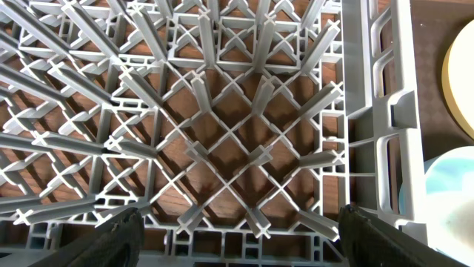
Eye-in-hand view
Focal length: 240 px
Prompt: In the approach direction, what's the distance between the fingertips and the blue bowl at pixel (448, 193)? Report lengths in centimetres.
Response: 13.5 cm

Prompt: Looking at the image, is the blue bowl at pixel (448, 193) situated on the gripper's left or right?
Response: right

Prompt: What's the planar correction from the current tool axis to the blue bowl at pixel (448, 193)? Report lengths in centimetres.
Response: right by 23.0 cm and down by 10.1 cm

